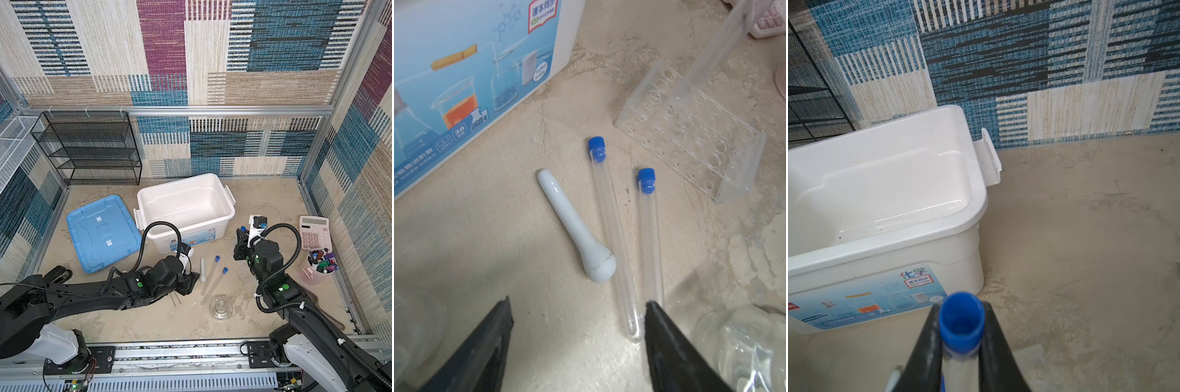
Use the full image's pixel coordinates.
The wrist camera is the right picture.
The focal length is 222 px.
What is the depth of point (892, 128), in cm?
34.9
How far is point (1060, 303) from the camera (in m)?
0.276
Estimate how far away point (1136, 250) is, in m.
0.300
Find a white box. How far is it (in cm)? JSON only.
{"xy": [821, 258], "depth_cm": 17.9}
